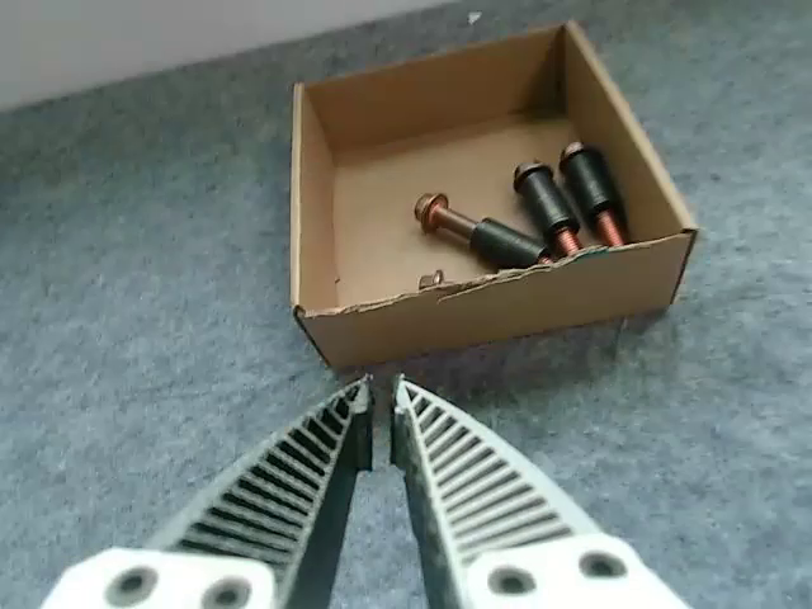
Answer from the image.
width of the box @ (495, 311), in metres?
0.151
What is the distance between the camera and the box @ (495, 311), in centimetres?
22.8
